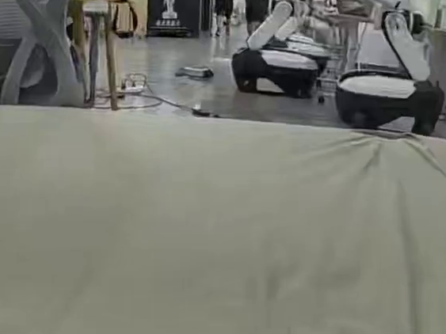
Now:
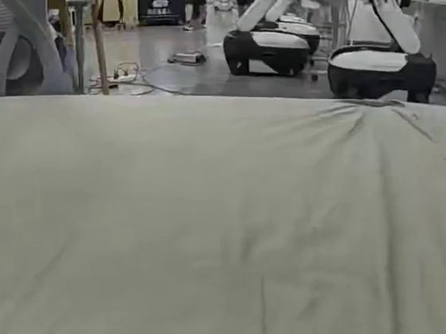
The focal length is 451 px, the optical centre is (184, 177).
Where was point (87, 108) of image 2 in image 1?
[105, 123]
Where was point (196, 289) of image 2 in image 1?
[222, 326]
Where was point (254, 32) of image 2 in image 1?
[264, 51]
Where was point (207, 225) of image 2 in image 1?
[230, 258]
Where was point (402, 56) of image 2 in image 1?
[410, 83]
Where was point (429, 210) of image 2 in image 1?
out of view
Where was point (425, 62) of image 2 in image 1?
[433, 90]
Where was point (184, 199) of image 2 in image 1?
[206, 228]
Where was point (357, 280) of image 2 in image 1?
[380, 323]
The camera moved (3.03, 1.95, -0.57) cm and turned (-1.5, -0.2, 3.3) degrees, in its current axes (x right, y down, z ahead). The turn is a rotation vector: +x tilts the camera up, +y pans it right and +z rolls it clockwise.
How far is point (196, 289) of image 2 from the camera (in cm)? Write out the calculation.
Match in image 1: (222, 326)
Lens distortion: too large to triangulate
Depth: about 37.8 cm
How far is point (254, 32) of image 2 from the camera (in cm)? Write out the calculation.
Match in image 1: (264, 51)
Lens distortion: too large to triangulate
Depth: about 352.2 cm
